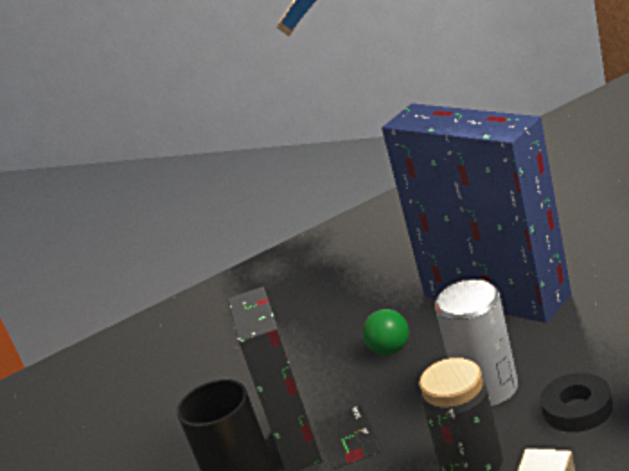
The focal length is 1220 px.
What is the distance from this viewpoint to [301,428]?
1.224 meters

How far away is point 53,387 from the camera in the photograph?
1.507 meters

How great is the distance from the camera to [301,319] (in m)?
1.493

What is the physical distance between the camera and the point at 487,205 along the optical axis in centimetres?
131.3
